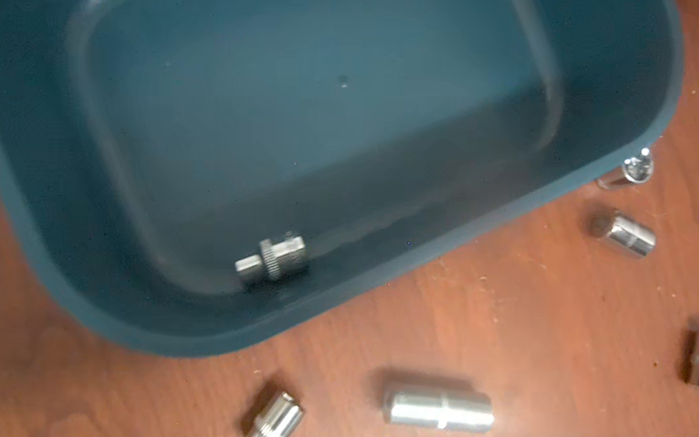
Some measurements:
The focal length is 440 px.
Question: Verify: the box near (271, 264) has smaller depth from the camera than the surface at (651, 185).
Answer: yes

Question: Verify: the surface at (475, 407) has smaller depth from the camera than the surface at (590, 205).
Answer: yes

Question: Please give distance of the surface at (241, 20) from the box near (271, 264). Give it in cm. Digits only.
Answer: 10.6

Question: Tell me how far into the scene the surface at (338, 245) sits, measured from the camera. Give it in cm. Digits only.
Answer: 20.0

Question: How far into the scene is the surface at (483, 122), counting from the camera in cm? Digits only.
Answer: 21.9

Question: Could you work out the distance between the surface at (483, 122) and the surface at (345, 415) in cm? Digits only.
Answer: 14.7

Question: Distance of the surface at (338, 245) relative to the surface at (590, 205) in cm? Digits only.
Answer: 13.8

